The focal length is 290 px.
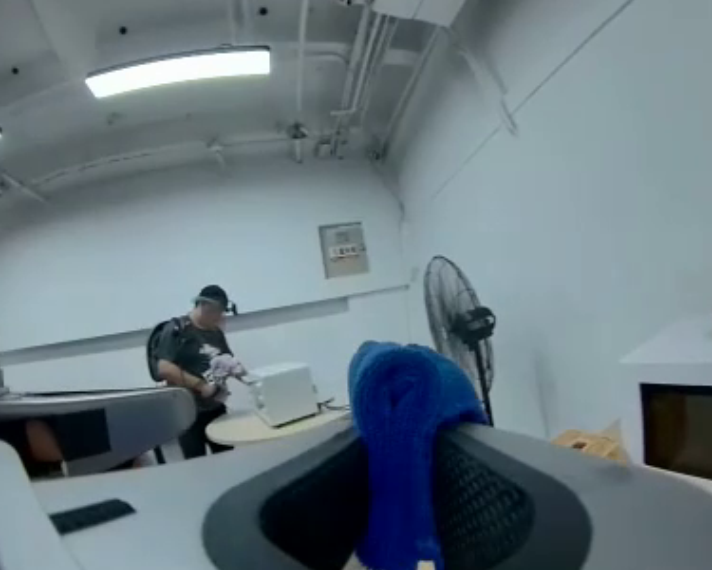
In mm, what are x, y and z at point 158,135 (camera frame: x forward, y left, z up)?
(2553, 2077, 1506)

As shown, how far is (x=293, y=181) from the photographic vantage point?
3120 millimetres

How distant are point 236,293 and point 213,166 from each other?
1.444 m

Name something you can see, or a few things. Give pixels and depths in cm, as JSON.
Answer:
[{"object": "cloth", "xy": [401, 445], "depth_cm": 9.2}]

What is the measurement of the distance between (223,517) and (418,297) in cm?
305.2

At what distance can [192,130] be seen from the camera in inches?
103.59

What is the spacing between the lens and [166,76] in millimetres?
1569

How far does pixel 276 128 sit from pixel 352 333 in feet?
7.573

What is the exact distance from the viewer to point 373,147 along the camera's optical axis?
3.274 meters

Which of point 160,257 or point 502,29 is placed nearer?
point 502,29

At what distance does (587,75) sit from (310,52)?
6.568 feet

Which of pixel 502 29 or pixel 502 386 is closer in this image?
pixel 502 29

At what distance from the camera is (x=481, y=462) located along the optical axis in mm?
67

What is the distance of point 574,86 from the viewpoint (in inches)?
36.87

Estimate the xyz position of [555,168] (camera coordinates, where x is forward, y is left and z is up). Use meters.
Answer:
(1.168, -0.978, 0.594)

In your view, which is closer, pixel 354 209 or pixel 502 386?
pixel 502 386

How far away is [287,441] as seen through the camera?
0.087 meters

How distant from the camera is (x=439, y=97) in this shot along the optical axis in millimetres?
2051
